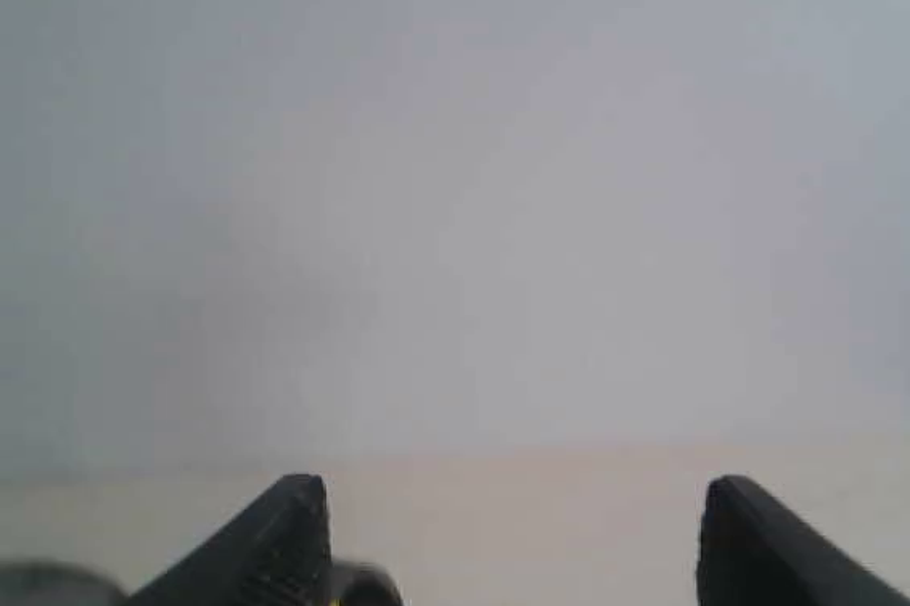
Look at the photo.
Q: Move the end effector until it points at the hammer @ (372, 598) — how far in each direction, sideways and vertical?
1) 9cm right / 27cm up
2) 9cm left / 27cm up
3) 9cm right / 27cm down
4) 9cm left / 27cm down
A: 4
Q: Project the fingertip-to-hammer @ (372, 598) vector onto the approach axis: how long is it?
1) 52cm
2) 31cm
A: 2
